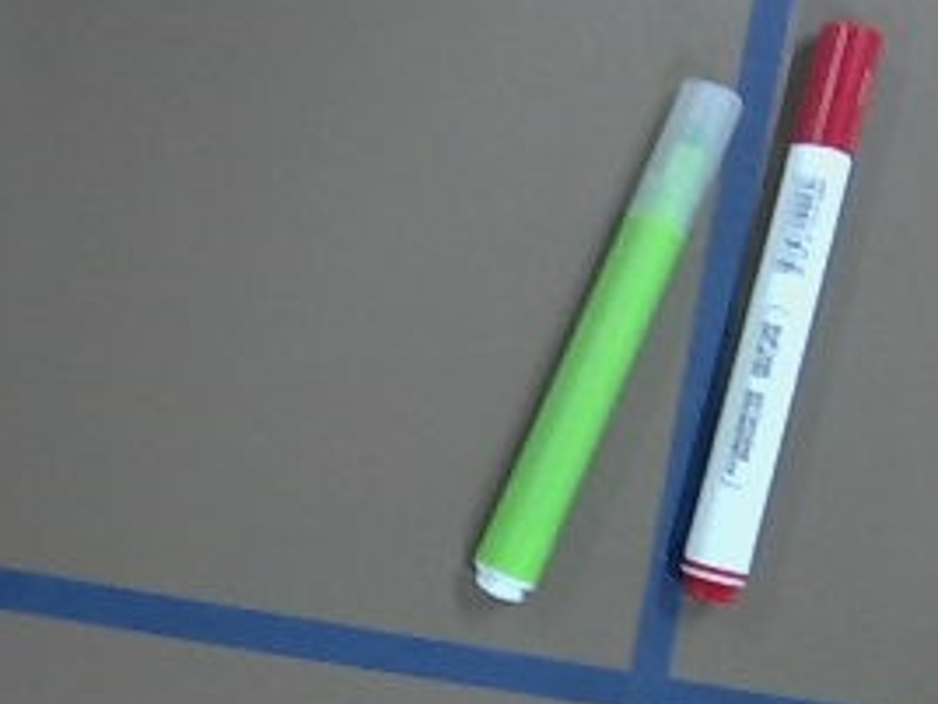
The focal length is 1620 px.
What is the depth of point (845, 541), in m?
0.411
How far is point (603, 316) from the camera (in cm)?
38.9
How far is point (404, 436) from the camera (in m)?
0.394
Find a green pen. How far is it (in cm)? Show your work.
Position in the image: (659, 222)
Opposite edges: (494, 598), (717, 84)
Apparent span = sqrt((717 - 494)**2 + (598 - 84)**2) = 560 px
Actual span ~ 13.4 cm
Depth = focal length * actual span / apparent span = 1620 * 13.4 / 560 = 38.8 cm
